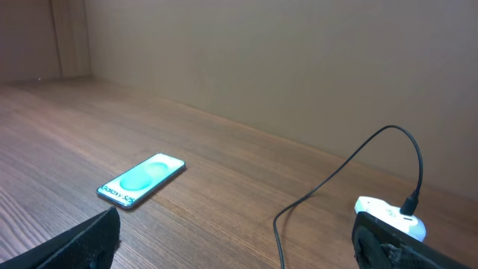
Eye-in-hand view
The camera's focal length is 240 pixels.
<question>left or right of the jaws: the phone at [128, 189]</question>
<answer>left</answer>
<question>How much does the wrist need to advance for the fingertips to be even with the phone at [128, 189]?</question>
<answer>roughly 22.8 cm</answer>
